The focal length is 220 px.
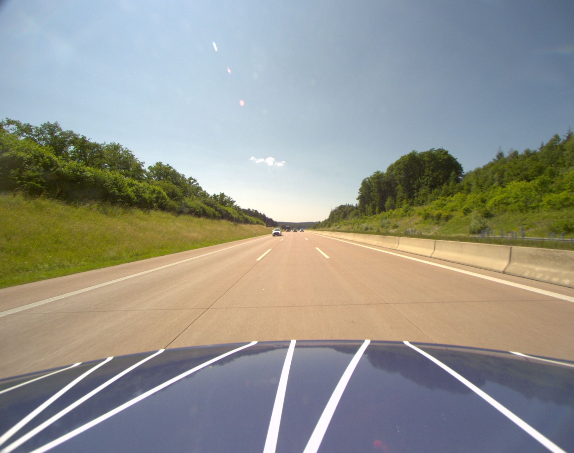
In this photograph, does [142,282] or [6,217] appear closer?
[142,282]

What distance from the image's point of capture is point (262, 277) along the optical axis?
7.52 meters

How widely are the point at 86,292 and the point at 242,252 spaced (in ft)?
31.5

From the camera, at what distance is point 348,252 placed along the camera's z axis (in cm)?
1387

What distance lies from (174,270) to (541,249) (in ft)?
42.2

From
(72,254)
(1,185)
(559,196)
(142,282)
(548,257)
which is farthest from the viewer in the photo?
(559,196)

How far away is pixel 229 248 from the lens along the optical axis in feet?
63.1

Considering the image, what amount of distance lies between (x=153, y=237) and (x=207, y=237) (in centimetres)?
1043

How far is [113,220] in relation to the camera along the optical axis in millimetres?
20579

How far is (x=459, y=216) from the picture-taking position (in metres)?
45.1

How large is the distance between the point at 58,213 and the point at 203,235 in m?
15.0

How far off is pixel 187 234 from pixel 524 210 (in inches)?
1927

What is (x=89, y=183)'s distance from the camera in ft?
75.1

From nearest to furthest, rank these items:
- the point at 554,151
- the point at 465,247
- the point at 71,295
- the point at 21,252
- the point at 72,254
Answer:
the point at 71,295 → the point at 465,247 → the point at 21,252 → the point at 72,254 → the point at 554,151

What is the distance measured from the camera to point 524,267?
5.86 m

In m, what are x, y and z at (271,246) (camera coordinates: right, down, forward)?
(-1.48, 1.88, 20.89)

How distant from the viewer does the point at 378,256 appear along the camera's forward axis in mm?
11696

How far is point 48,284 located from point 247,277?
677 cm

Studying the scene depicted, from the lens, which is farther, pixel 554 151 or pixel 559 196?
pixel 554 151

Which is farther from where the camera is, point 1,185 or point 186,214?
point 186,214

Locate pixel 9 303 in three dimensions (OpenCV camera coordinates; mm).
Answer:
(-6936, 1938, 5681)

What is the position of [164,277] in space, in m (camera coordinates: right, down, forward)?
(-4.46, 1.87, 8.10)

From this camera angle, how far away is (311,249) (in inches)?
633
